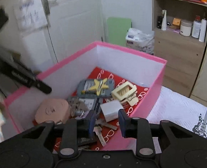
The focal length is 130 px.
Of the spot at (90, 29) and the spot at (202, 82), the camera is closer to the spot at (202, 82).
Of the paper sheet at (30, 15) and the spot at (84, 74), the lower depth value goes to the spot at (84, 74).
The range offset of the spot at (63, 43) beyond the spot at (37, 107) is 1.13 metres.
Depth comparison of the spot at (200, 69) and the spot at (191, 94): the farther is the spot at (191, 94).
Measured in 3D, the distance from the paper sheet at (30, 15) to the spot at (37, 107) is 1.12 metres.
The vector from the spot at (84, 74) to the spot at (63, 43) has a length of 1.18 metres.
